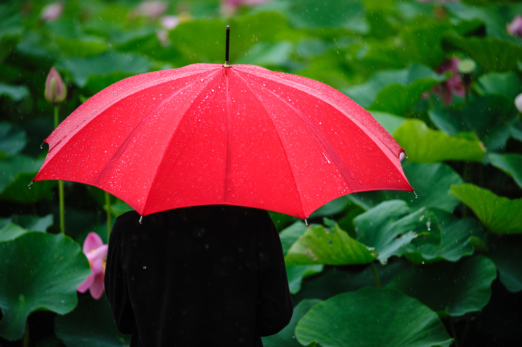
**How far does the red umbrella extend at its longest, in metres? A rough figure will do.**
0.9 m.

**the person how wide
Give it in metres. A rough figure will do.**
Best guess: 0.5 m.

**Where along the depth axis is the person, counting from the camera, in metres? A rough figure will do.**
About 1.7 m.

**Camera distance of the red umbrella, in metres? A rough figure will do.**
1.7 m.

